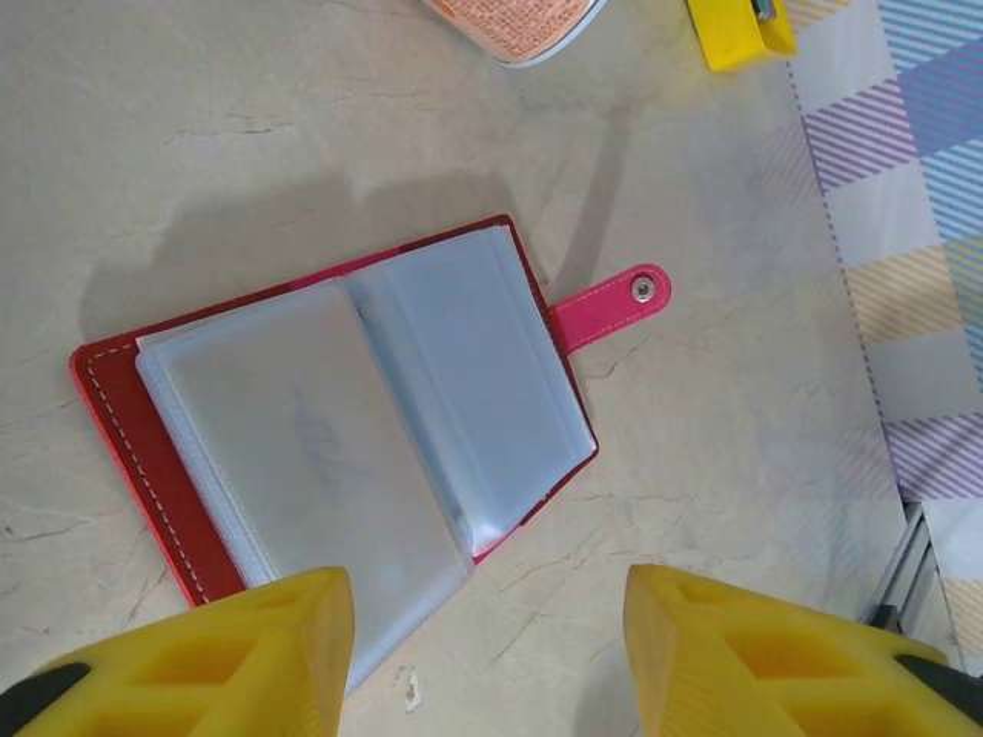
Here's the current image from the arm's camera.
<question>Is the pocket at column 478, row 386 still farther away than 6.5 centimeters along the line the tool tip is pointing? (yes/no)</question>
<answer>yes</answer>
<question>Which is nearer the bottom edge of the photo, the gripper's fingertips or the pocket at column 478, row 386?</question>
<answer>the gripper's fingertips</answer>
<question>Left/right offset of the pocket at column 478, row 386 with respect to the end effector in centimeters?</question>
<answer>left 0.2 centimeters</answer>
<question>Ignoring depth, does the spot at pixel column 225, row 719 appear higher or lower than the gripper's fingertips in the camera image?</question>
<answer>lower</answer>
